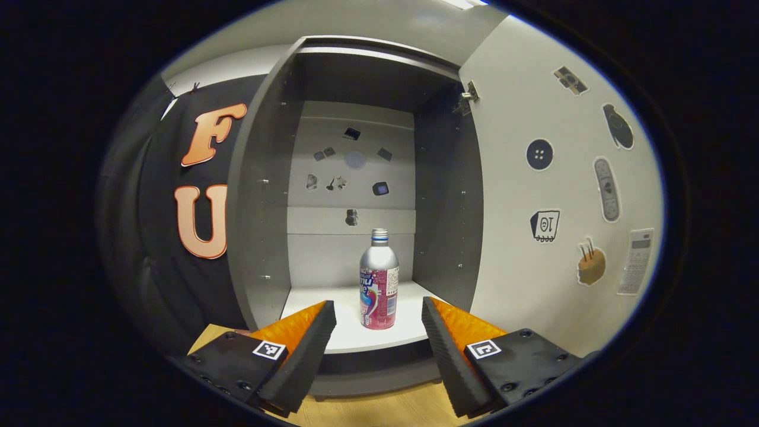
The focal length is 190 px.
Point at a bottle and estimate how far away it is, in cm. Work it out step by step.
Position in the image: (378, 267)
Opposite edges: (360, 279), (398, 279)
Span in the image = 398 − 360 = 38 px
True span ≈ 5.7 cm
Depth = focal length × true span / span in the image = 190 × 5.7 / 38 = 28.5 cm
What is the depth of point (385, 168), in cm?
49.7
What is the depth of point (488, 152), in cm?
25.7
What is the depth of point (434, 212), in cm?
42.8
